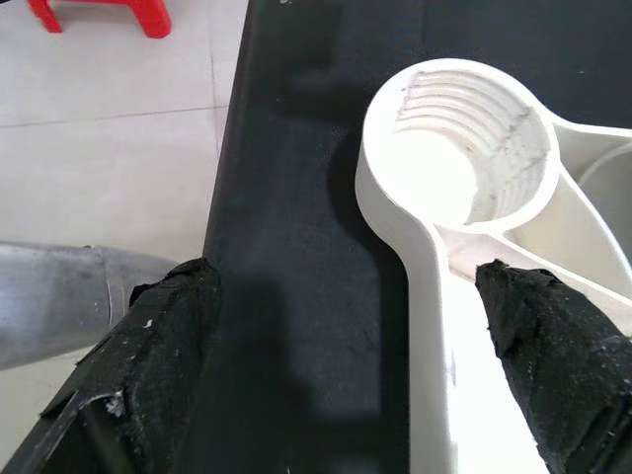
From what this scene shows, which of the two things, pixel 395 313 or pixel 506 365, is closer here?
pixel 506 365

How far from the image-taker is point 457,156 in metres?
0.214

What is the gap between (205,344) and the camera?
0.095m

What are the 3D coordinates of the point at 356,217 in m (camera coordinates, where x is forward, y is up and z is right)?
(0.207, 0.008, 0.021)

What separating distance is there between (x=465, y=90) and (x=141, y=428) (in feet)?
0.626

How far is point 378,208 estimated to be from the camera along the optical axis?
179 mm

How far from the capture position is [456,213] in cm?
20.5

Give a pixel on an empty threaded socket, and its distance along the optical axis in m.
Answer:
[465,147], 0.212 m

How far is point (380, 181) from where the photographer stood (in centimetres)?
16.4

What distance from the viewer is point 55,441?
0.055 m

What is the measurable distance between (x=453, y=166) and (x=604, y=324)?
0.151m

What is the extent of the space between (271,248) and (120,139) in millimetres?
826

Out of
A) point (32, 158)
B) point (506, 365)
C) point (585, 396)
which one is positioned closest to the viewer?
point (585, 396)

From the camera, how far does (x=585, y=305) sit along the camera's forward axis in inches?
3.07

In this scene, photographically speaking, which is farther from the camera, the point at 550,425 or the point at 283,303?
the point at 283,303

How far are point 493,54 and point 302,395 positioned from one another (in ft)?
0.741

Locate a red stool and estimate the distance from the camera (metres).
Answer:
(152, 16), 0.920 metres

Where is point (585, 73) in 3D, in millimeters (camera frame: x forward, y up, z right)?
(245, 99, 165)

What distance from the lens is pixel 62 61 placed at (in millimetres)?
923
